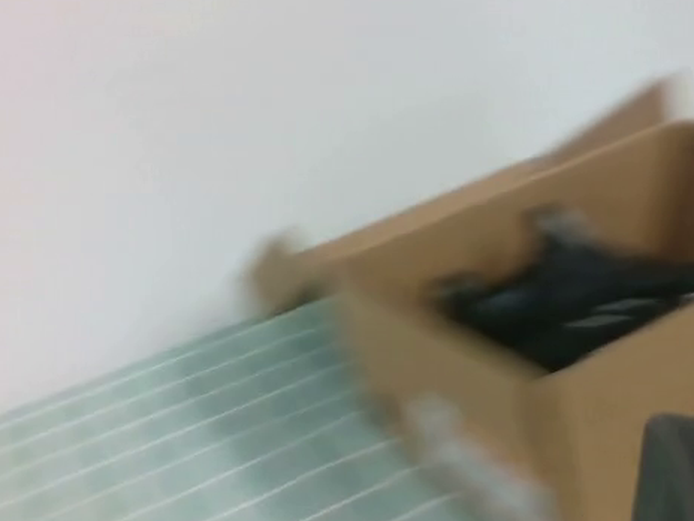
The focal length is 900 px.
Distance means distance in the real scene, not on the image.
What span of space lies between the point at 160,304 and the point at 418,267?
29.0 cm

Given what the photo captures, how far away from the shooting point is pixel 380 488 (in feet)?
1.807

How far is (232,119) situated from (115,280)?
0.171 metres

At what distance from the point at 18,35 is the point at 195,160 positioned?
16.8 centimetres

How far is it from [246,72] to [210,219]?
0.131 meters

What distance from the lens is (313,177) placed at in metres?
0.829

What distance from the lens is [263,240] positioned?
0.826m

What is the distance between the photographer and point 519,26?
0.864 m

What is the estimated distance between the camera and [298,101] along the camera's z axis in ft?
2.624

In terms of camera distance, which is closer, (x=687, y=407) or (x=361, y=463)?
(x=687, y=407)

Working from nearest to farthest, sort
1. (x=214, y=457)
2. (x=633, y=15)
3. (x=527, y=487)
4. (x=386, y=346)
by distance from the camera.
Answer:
(x=527, y=487), (x=386, y=346), (x=214, y=457), (x=633, y=15)

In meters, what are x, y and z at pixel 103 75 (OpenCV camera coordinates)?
(-0.190, -0.145, 0.721)

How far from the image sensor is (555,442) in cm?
40.4

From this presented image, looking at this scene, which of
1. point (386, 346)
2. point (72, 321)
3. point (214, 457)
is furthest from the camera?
point (72, 321)

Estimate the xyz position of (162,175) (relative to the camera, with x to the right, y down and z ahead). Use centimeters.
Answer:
(-15.6, -7.1, 77.0)

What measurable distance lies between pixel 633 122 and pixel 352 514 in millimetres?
397

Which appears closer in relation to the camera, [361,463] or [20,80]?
[361,463]

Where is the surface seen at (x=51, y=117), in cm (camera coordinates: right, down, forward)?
(-22.9, -11.1, 71.4)

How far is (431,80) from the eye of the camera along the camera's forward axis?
2.775 feet

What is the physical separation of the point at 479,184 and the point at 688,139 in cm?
21.9

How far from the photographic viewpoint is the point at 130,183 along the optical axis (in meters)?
0.757

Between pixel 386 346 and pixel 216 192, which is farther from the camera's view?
pixel 216 192

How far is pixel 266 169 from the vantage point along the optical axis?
2.653 ft
